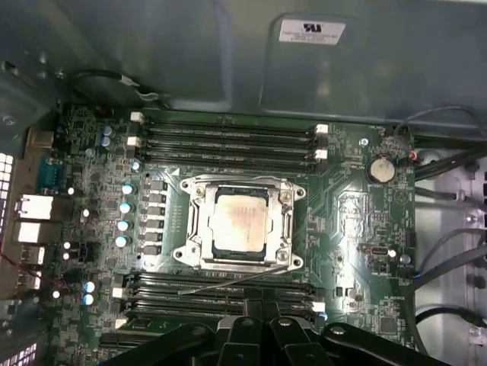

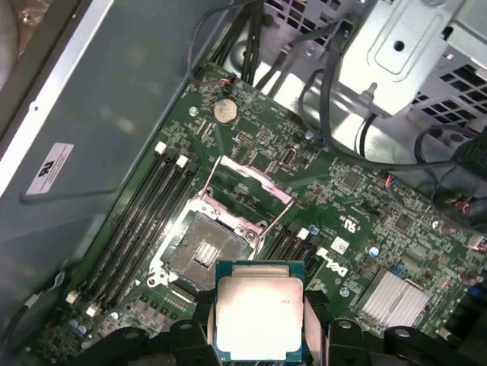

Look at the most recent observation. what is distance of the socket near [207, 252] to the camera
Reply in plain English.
The image puts the socket near [207, 252] at a depth of 0.263 m.
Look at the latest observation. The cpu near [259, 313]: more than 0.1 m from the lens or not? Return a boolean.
true
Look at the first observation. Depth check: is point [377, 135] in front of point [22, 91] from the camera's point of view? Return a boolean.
false
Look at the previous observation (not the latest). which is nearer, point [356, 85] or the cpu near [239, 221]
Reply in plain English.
Between point [356, 85] and the cpu near [239, 221], the one more in the foreground is point [356, 85].
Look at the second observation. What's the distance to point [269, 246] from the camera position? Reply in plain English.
The depth of point [269, 246] is 0.264 m.
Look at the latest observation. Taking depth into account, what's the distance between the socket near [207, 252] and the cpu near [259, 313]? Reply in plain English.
Taking depth into account, the socket near [207, 252] and the cpu near [259, 313] are 0.125 m apart.
